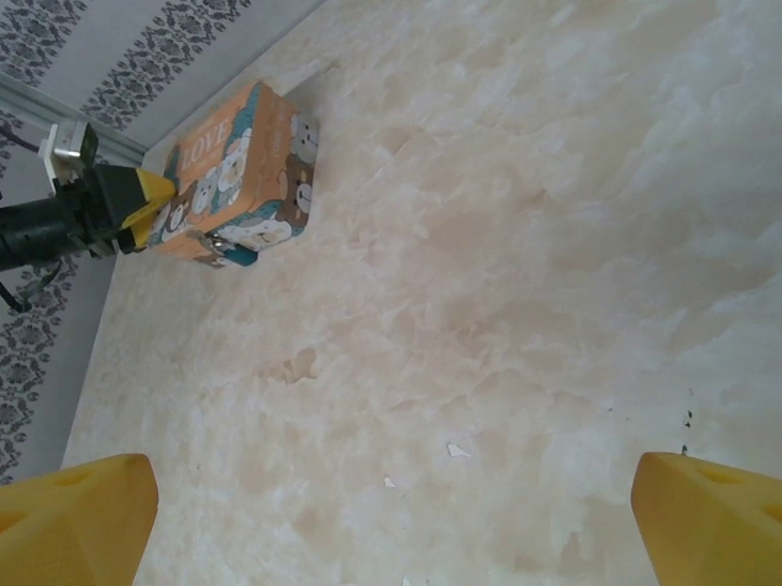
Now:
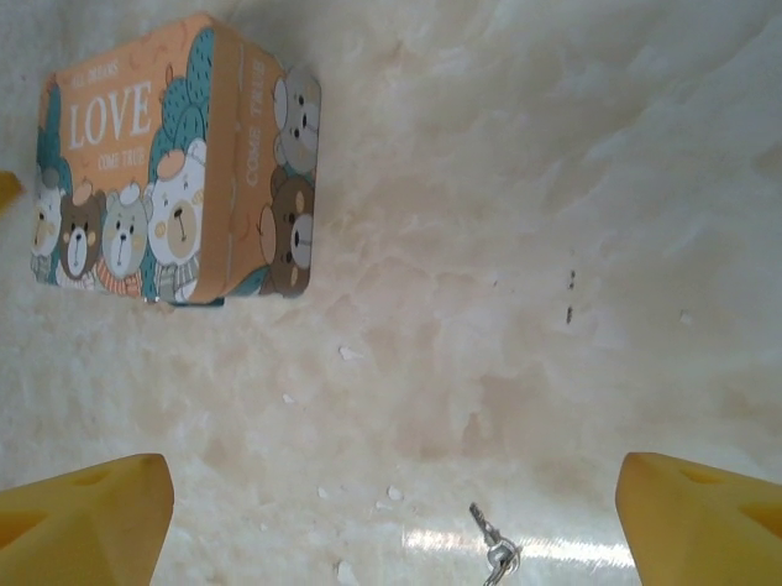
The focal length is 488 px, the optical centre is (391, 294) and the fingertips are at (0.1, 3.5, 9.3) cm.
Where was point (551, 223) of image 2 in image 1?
[672, 361]
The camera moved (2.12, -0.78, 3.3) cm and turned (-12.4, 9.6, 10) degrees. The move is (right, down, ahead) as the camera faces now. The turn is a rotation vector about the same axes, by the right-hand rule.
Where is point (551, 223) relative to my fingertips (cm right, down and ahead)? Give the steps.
Match in image 1: (672, 361)
Lens distortion: small, but the parallax is too slight for a reliable depth
Depth ≈ 19.7 cm
Right of the camera = (x - centre x) · depth / focal length = (551 - 391) · 19.7 / 488 = 6.5 cm
Down from the camera = (y - centre y) · depth / focal length = (223 - 294) · 19.7 / 488 = -2.9 cm
From the fingertips = (right, down, depth) - fingertips = (6.5, -2.9, 19.7) - (0.1, 3.5, 9.3) = (6.4, -6.4, 10.4) cm
Between the fingers? no
